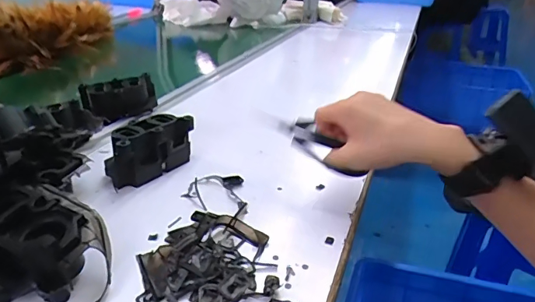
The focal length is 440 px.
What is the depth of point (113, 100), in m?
0.584
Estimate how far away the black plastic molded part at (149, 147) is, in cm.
45.6
